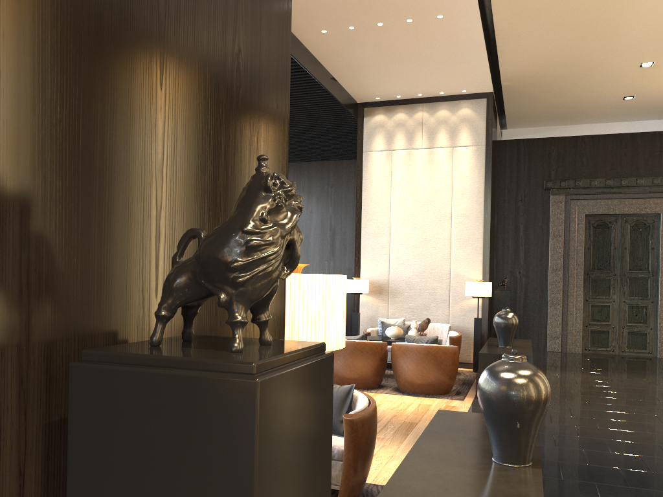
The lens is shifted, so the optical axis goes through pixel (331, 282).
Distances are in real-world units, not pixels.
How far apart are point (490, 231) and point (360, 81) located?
2.94 meters

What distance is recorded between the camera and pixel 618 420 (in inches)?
217

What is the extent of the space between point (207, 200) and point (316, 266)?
1171cm

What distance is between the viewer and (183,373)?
1.98 feet

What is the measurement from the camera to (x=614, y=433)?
5030 millimetres

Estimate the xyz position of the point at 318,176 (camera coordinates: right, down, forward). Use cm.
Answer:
(-29, -236, 1273)

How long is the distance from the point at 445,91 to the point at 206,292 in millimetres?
8648

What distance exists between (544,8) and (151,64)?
6.71 metres

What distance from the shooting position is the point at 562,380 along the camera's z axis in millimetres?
7813

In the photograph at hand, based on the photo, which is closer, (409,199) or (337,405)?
(337,405)

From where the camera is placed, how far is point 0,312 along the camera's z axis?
63cm

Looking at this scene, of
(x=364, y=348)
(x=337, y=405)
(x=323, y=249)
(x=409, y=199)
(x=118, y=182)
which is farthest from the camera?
(x=323, y=249)

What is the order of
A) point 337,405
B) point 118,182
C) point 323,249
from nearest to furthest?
point 118,182
point 337,405
point 323,249

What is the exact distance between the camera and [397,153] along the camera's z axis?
9.09 m

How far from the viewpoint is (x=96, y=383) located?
0.64 meters

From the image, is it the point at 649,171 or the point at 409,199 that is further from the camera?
the point at 649,171

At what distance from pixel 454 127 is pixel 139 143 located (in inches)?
336

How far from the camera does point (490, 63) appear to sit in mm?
7793

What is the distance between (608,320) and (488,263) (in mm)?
3911

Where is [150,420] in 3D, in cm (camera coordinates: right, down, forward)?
(-19, 15, 62)

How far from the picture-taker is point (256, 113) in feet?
3.93

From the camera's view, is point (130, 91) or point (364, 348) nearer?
point (130, 91)

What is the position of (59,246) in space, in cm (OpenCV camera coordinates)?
(-33, -4, 70)
